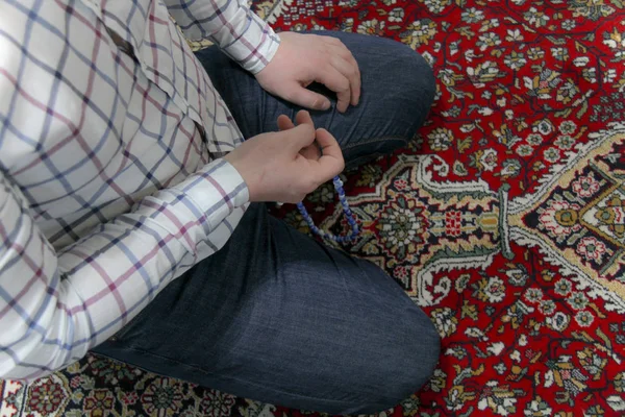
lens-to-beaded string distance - 1122 mm
